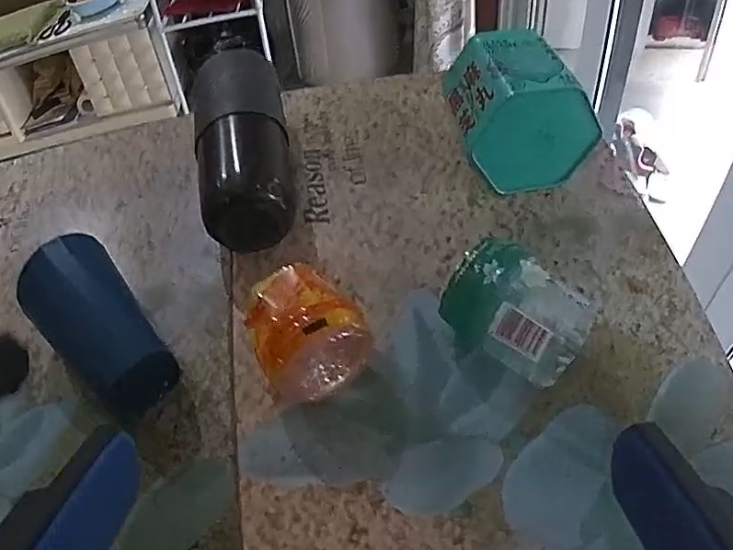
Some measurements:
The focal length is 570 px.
> Along the camera's axes, how far is it from the black cup at 240,150 to the dark blue cup at 97,325 in each of left/right, up/down and forward/back? (Unit: centimetres)
7.0 centimetres left, 11.8 centimetres down, 8.0 centimetres back
> In the picture, would the black cup at 240,150 be moved right or left to get to the teal hexagonal cup at 521,113?
right
> Is the gripper opening of 3.2 centimetres too narrow to fit around the black cup at 240,150?
yes
> Relative to where the teal hexagonal cup at 521,113 is in the frame, is the dark blue cup at 97,325 up or down?
down
